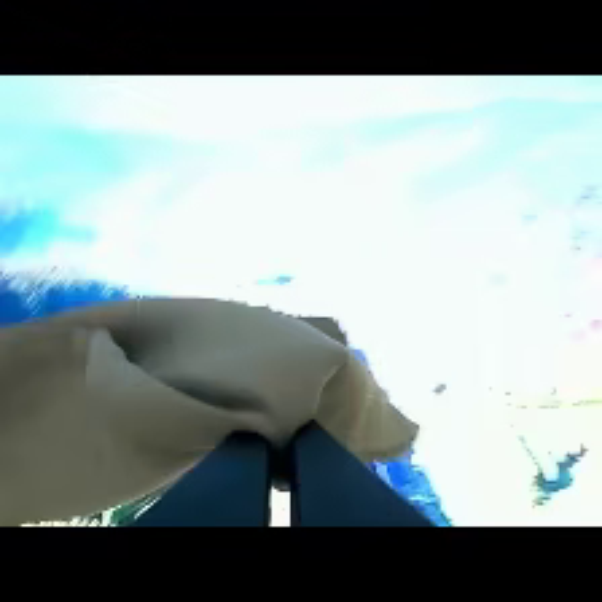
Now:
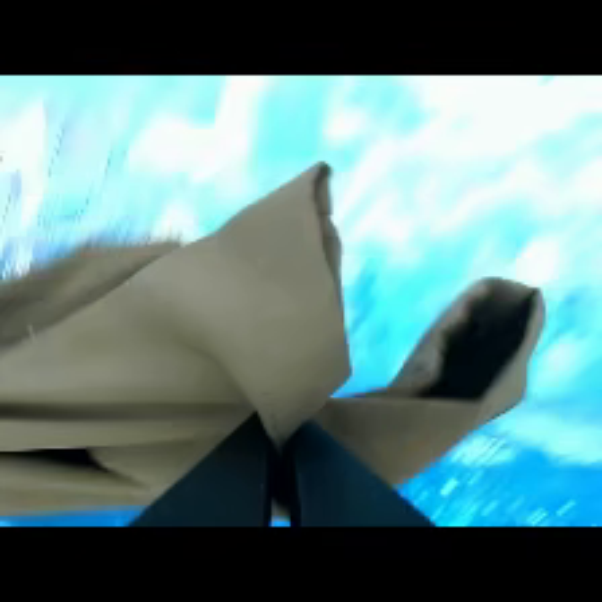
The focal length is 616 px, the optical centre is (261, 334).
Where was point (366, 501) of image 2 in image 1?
on the gripper
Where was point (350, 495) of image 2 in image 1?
on the gripper
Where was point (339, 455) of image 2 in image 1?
on the gripper
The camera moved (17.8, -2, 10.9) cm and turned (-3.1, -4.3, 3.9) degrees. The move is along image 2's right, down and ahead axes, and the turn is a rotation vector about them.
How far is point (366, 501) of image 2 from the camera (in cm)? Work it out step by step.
Match in image 1: it moves with the camera, so can't triangulate
Depth ≈ 11.1 cm
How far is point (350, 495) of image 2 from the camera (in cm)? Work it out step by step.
Match in image 1: it moves with the camera, so can't triangulate
Depth ≈ 11.3 cm
